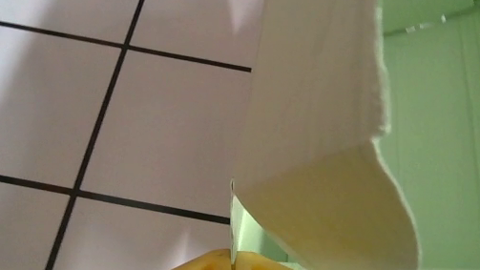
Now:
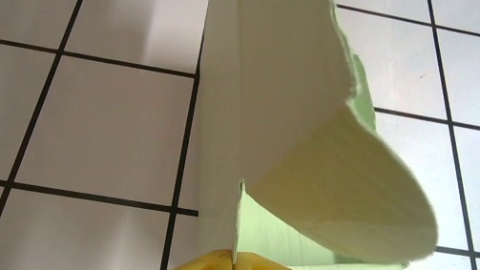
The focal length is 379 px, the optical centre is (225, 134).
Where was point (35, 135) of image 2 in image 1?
[101, 137]
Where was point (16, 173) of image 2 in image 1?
[82, 180]
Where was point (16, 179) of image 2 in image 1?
[82, 187]
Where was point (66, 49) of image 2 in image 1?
[131, 43]
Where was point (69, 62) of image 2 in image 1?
[134, 58]
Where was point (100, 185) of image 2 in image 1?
[173, 195]
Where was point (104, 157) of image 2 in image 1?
[176, 164]
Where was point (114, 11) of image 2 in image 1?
[181, 2]
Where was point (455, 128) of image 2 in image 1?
out of view
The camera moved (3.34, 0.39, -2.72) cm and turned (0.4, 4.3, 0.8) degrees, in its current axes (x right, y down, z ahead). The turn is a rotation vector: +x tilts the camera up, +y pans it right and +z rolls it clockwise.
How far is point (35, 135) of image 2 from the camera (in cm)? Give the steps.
Match in image 1: (101, 137)
Lens distortion: small
Corrected for the turn = (101, 137) rotated by (-0.4, -4.3, -0.8) degrees = (69, 142)
Disparity in x = 69 - 35 = 34 px
Pixels from centre = 69 - 225 = -156 px
Depth = (focal length * move right - pixels from centre * move ahead) / disparity = (379 * 3.34 - (-156) * (-2.72)) / 34 = (1265.86 - 424.32) / 34 = 841.54 / 34 = 24.8 cm
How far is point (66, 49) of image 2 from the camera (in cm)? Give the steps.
Match in image 1: (131, 43)
Lens distortion: small
Corrected for the turn = (131, 43) rotated by (-0.4, -4.3, -0.8) degrees = (99, 45)
Disparity in x = 99 - 66 = 33 px
Pixels from centre = 99 - 225 = -126 px
Depth = (focal length * move right - pixels from centre * move ahead) / disparity = (379 * 3.34 - (-126) * (-2.72)) / 33 = (1265.86 - 342.72) / 33 = 923.14 / 33 = 28.0 cm
